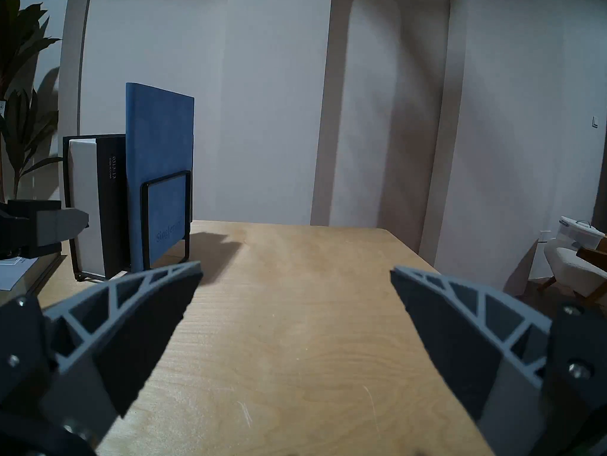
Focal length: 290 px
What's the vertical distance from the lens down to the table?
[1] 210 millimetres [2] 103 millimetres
[1] 210 millimetres
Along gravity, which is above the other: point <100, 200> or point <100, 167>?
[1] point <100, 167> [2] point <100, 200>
[1] point <100, 167>
